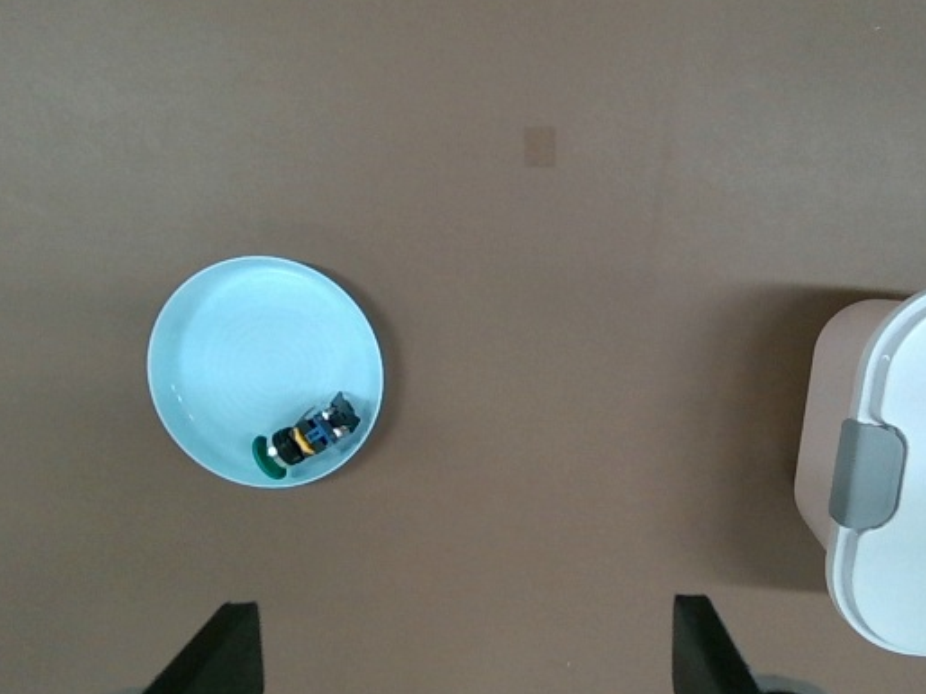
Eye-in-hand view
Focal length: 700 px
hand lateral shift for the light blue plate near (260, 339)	19.2cm left.
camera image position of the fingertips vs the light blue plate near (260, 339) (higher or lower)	Lower.
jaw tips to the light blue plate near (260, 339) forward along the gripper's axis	39.1cm.
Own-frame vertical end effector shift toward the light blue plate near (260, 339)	Up.
